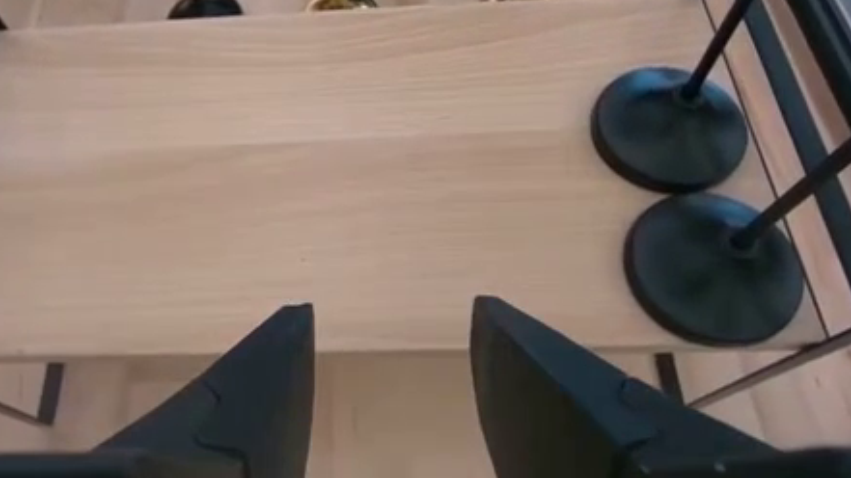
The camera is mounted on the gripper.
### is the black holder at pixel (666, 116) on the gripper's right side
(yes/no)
yes

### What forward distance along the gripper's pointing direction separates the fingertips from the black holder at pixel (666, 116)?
19.0 centimetres

